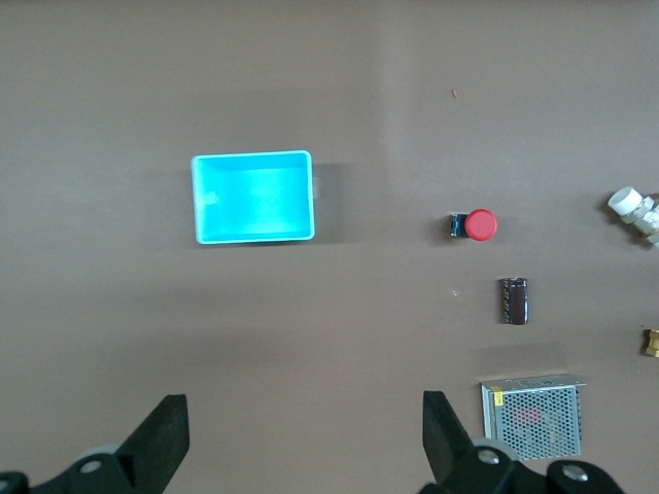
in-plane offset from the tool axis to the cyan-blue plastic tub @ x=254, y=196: 10cm to the left / 10cm up
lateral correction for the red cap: Right
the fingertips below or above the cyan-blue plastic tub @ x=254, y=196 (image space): Below
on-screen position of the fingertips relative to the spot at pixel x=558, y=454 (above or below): Above
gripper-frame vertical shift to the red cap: 7cm up
